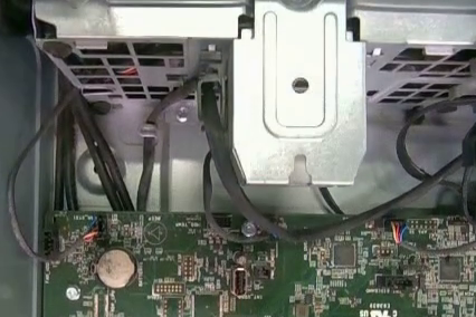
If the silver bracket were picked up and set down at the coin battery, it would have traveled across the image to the left.
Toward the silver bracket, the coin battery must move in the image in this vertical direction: up.
